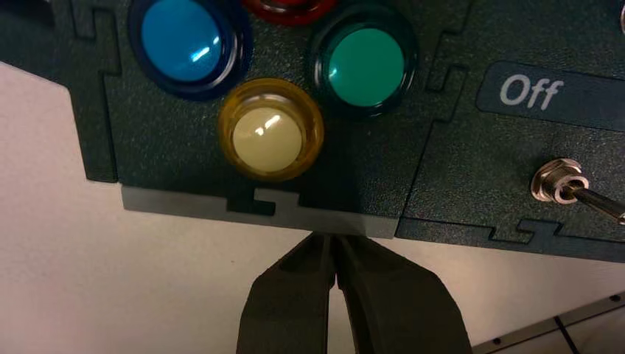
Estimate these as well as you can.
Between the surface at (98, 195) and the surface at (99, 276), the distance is 7.3 centimeters.
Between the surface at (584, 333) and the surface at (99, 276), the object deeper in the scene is the surface at (584, 333).
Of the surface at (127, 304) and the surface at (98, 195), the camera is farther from the surface at (127, 304).
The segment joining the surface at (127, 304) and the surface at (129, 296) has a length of 0.9 centimeters.
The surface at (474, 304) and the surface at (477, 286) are 2.2 centimeters apart.
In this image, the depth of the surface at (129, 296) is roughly 24.0 centimeters.
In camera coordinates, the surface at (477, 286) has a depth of 24.9 centimeters.
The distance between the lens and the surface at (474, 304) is 25.9 centimeters.
